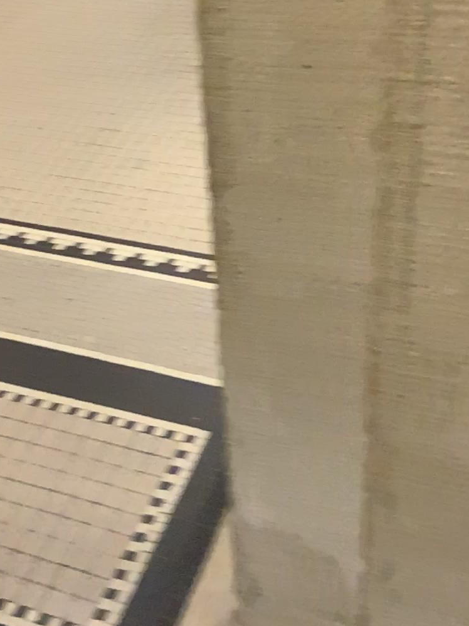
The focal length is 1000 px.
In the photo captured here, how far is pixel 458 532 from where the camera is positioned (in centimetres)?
83

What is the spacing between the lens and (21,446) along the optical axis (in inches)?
73.9

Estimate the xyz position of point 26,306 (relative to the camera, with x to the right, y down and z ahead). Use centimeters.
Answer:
(-46, -1, 221)

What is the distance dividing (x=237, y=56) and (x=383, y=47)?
4.7 inches

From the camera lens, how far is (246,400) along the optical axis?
3.41ft

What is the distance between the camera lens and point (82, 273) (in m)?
2.29

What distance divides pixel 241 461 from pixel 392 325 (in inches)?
17.0

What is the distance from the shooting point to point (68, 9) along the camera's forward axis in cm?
349

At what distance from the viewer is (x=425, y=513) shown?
32.6 inches

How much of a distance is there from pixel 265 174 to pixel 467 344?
0.80 feet

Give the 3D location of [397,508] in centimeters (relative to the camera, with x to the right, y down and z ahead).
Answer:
(13, 16, 84)

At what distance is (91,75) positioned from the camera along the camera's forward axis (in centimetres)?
307

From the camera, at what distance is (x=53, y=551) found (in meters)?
1.70

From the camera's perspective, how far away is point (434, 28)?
57 cm

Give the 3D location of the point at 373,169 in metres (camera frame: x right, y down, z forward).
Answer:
(0.11, -0.12, 0.83)
